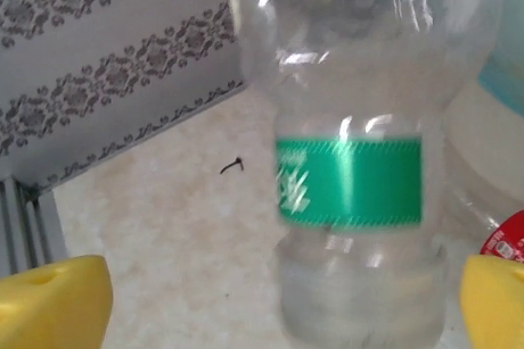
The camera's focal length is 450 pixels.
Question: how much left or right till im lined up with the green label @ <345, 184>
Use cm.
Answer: right: 1.2 cm

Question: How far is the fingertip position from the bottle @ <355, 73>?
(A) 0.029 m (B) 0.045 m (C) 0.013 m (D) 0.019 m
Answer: B

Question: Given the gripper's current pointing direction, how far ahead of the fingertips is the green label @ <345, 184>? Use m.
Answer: 0.008 m

